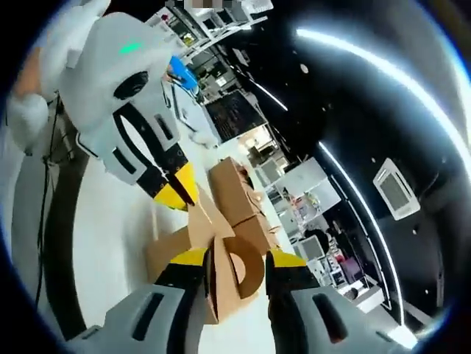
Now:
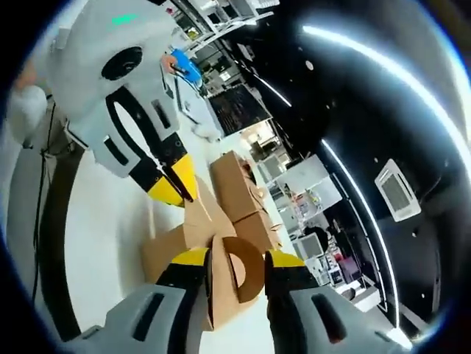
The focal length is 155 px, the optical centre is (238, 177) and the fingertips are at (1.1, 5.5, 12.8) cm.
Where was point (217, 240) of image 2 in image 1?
[218, 241]
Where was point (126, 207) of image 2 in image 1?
[132, 211]
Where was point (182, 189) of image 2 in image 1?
[184, 194]
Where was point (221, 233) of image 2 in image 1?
[220, 234]
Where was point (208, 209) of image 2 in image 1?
[208, 213]
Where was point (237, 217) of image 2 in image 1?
[236, 221]
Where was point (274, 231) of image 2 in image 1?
[272, 234]
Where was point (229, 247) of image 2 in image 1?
[229, 247]
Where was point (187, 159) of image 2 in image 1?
[188, 168]
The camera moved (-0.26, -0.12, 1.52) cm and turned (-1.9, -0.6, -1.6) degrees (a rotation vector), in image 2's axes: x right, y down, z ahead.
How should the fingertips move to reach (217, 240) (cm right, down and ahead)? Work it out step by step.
In image 1: (218, 241)
Lens distortion: small
Without the rotation = (218, 241) rotated by (1.9, 0.6, 1.6) degrees = (218, 234)
Disparity in y = 234 − 240 = -6 px, too small to triangulate
Estimated depth ≈ 14.2 cm
Right of the camera ≈ -2.0 cm
Down from the camera ≈ 6.2 cm
Offset = (right, down, depth) − fingertips = (-2.0, 6.2, 14.2) − (1.1, 5.5, 12.8) = (-3.1, 0.7, 1.4) cm
If I closed now, would that point be between the fingertips? maybe
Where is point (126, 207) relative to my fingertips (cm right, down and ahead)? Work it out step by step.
In image 1: (132, 211)
Lens distortion: too large to triangulate
Estimated depth ≈ 15.4 cm
Right of the camera ≈ -13.8 cm
Down from the camera ≈ 3.7 cm
Offset = (right, down, depth) − fingertips = (-13.8, 3.7, 15.4) − (1.1, 5.5, 12.8) = (-14.9, -1.8, 2.6) cm
If I closed now, would that point be between the fingertips? no
